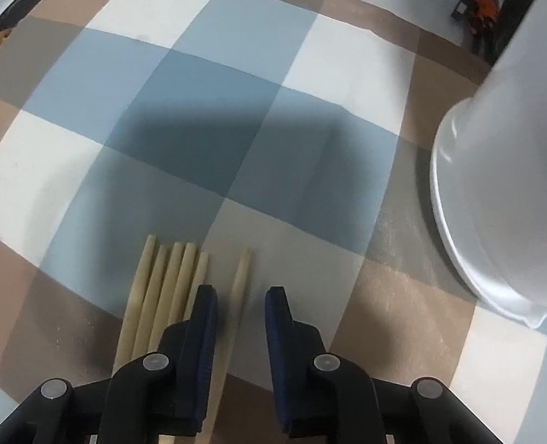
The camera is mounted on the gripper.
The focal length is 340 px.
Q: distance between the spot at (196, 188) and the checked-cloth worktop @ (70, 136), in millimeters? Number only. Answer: 70
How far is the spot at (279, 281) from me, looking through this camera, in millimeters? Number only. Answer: 131
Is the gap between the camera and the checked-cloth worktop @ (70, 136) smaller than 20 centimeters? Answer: yep
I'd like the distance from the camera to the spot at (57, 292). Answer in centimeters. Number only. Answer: 11.9
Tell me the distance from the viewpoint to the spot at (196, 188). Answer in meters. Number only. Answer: 0.137
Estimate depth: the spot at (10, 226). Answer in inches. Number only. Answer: 4.8
